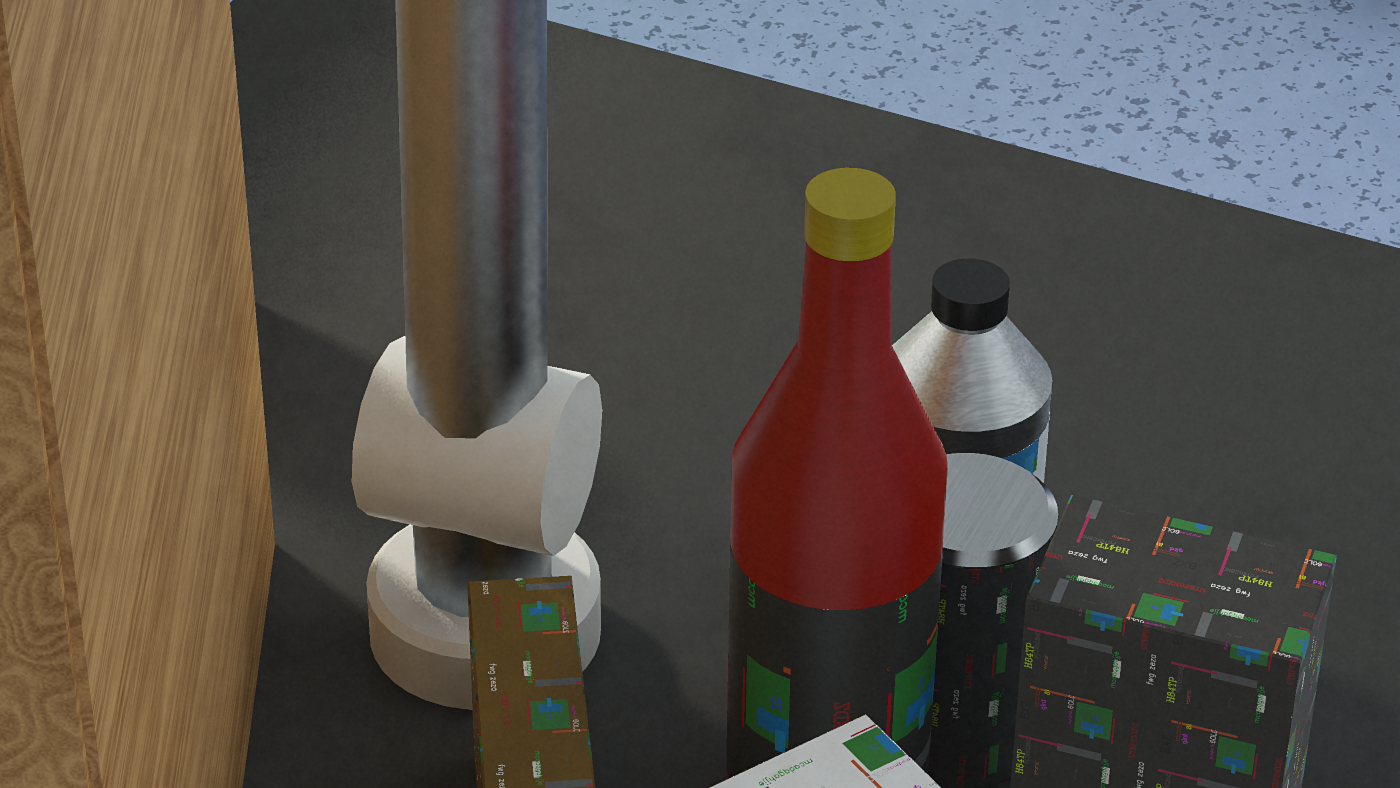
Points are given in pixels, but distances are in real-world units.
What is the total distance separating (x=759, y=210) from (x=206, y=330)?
1.559 feet

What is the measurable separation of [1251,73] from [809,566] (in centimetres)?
198.2

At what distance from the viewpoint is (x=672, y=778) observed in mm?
1432

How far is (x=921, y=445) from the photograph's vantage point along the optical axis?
1271 millimetres

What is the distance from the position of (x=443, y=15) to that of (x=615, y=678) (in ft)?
1.03

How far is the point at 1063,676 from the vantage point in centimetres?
129.7

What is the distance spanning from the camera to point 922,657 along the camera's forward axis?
132.0 centimetres

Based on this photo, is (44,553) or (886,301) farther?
(886,301)

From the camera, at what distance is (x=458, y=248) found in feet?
4.42

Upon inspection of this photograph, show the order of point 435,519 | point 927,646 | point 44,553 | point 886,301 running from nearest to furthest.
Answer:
point 44,553, point 886,301, point 927,646, point 435,519

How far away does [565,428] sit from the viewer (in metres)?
1.41

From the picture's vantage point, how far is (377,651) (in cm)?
147.2

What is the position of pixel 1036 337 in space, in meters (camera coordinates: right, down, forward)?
(0.152, -0.025, 1.658)

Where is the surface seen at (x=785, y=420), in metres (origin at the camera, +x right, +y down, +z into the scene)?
(0.029, 0.009, 1.262)

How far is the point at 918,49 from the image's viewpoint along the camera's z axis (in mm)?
3203

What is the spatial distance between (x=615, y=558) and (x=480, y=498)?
0.477ft

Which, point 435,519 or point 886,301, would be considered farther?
point 435,519

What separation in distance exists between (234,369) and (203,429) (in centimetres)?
9.5

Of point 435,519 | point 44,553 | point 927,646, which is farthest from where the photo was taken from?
point 435,519

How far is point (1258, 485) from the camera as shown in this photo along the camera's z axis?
1.58 metres

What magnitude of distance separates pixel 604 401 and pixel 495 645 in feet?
0.92

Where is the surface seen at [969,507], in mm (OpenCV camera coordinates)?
(101, 42, 1373)

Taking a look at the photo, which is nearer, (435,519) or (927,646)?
(927,646)
